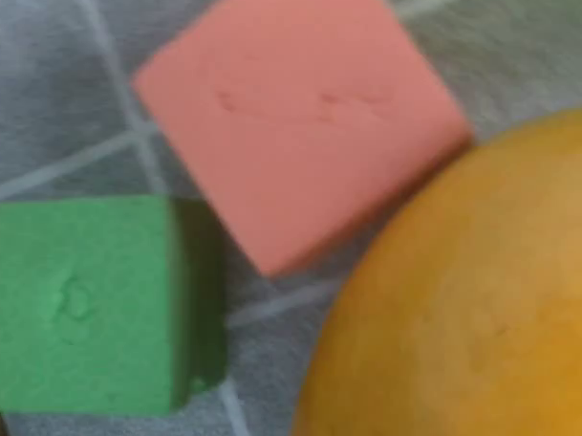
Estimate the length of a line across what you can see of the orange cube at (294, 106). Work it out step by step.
Real span ≈ 3.3 cm
Opposite edges: (192, 178), (405, 30)
Span in the image = √((405 - 192)² + (178 - 30)²) = 259 px
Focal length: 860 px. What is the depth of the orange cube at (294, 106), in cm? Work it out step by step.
Distance = focal length × real span / span in the image = 860 × 3.3 / 259 = 11.0 cm
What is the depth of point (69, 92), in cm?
16.4
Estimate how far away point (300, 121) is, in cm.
11.5
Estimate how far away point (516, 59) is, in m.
0.14
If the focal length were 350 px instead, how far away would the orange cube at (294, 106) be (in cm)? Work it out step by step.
Distance = focal length × real span / span in the image = 350 × 3.3 / 259 = 4.5 cm
